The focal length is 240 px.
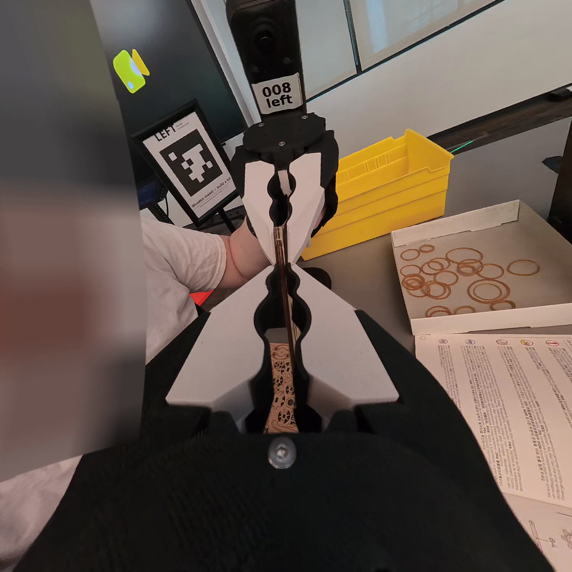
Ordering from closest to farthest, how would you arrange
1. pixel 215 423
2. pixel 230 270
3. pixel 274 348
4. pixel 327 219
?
pixel 215 423 → pixel 327 219 → pixel 274 348 → pixel 230 270

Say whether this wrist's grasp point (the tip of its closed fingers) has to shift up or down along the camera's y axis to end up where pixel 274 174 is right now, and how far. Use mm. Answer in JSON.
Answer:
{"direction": "up", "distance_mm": 74}

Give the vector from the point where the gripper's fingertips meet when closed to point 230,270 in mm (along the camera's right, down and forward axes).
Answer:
(-106, -17, 316)

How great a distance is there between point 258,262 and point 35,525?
39.0cm

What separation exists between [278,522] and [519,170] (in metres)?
0.614

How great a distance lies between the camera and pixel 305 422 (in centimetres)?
27.1

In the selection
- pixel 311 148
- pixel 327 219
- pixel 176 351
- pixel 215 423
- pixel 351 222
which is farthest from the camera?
pixel 351 222

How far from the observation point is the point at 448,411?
0.062 meters

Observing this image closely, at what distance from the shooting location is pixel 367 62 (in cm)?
210.4

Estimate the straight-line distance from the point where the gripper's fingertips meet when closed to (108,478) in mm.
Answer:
121

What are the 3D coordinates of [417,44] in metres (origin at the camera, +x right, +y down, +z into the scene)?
(1.067, -1.958, 1.946)

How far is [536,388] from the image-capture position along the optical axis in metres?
0.200

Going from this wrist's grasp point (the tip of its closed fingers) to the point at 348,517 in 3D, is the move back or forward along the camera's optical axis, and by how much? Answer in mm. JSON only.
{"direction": "back", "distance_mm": 111}

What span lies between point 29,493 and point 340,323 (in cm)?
32.8

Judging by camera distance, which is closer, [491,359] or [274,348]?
[491,359]

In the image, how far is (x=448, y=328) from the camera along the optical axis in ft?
0.895

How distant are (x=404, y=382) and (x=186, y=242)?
1.334ft

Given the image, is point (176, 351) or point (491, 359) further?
point (491, 359)

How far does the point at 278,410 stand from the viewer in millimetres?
300

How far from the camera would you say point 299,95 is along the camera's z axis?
205 mm

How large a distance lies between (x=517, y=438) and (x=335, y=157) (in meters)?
0.258

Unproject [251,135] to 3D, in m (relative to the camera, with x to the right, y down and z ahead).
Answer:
(-0.031, -0.135, 0.215)

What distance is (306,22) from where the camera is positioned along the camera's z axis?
2009mm

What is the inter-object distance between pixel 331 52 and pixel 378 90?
52.0 centimetres

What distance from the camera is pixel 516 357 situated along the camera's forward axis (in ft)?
0.754

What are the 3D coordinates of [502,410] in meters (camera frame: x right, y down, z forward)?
(0.178, 0.102, 0.198)

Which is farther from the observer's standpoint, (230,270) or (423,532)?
(230,270)
